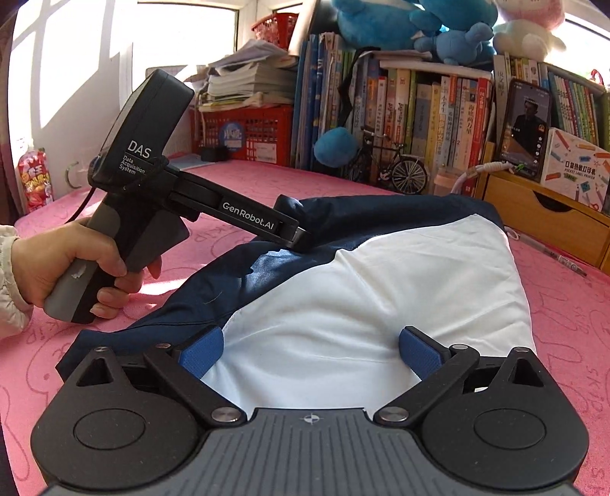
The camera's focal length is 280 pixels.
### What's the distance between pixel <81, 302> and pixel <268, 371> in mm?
151 mm

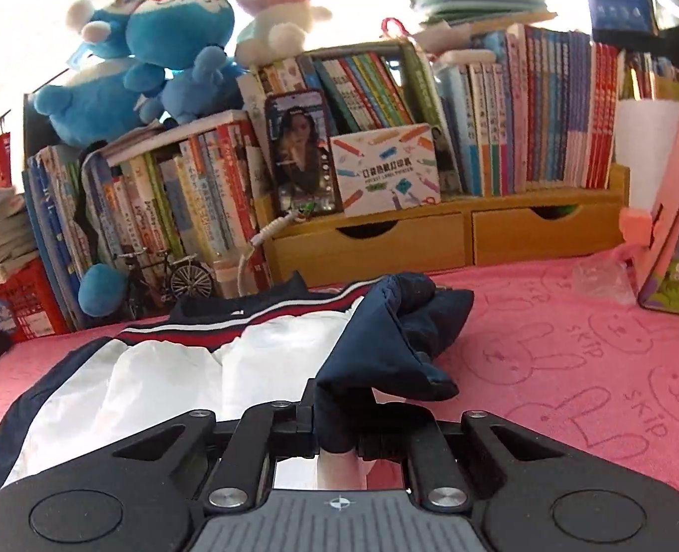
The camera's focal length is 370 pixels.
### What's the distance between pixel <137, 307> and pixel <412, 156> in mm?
430 mm

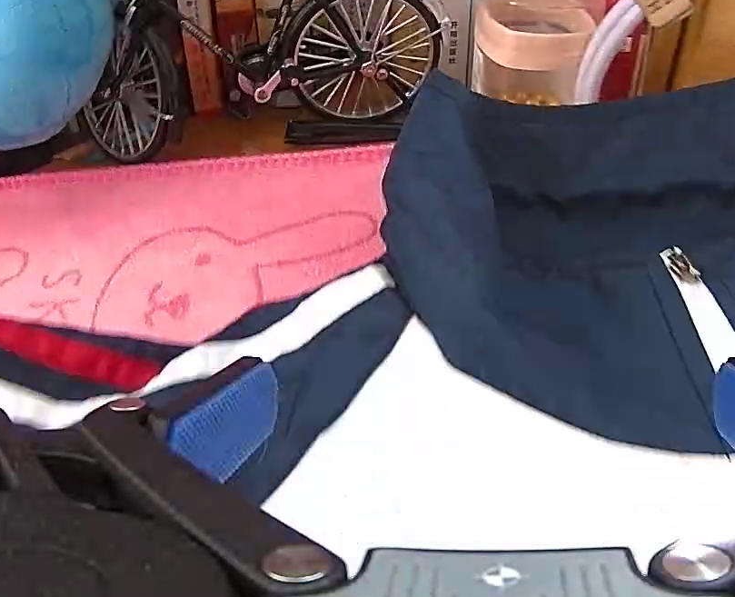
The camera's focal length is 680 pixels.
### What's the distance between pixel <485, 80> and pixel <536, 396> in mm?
152 mm

